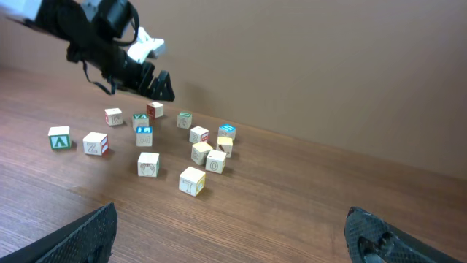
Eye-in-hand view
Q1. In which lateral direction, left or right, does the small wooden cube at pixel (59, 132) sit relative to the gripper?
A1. Left

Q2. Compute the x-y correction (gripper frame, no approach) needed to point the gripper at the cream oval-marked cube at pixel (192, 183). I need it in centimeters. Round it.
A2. Left: 6 cm and down: 15 cm

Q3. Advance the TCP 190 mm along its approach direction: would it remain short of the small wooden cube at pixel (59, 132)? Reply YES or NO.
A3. YES

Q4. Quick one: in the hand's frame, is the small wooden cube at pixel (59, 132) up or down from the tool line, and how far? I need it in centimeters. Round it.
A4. Down: 11 cm

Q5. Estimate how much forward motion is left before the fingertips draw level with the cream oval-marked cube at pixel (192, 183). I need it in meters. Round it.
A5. 0.22 m

